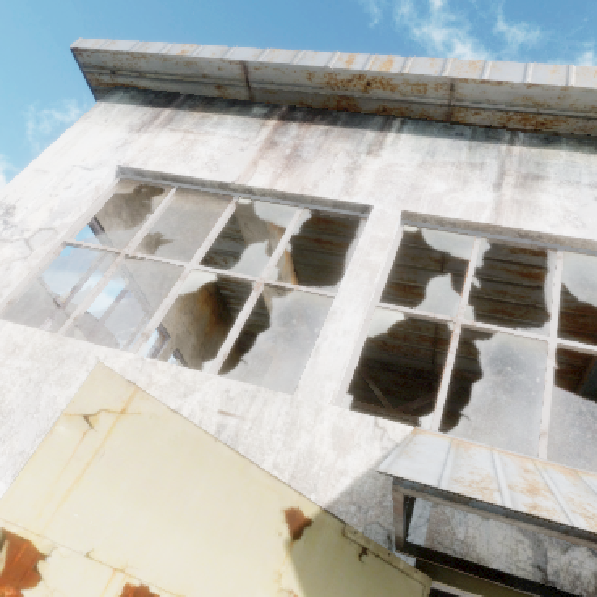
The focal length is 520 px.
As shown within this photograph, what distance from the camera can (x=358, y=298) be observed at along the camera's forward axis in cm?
539

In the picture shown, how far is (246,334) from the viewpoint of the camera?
47.1 ft

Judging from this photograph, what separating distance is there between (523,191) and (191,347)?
8.54 metres

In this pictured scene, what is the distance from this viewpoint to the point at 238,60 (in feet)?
25.2

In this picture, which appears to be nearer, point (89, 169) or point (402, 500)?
point (402, 500)

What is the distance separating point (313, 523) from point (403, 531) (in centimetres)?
74

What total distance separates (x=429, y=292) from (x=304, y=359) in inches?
112

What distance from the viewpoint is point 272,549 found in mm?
2866

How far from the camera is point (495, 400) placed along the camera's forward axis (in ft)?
41.5

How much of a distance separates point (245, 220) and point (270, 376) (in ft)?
11.5

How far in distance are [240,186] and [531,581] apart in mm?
5374

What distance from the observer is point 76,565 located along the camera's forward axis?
7.39 feet

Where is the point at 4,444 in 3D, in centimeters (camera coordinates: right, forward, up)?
(-260, 504, -129)

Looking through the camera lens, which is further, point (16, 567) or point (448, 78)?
point (448, 78)

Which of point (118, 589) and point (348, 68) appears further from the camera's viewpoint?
point (348, 68)

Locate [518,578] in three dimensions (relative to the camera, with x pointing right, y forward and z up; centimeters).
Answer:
(155, 355, -196)

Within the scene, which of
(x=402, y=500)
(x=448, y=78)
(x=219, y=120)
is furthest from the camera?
(x=219, y=120)

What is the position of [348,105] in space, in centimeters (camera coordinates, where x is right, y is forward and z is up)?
(77, 757, 288)

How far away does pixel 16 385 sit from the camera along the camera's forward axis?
17.8 feet

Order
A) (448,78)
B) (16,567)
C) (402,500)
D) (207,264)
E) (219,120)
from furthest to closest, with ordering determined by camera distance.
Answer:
(207,264), (219,120), (448,78), (402,500), (16,567)

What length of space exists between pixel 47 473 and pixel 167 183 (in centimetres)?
564

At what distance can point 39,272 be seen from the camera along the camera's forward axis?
6.68 metres

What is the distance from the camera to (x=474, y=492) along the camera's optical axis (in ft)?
8.37
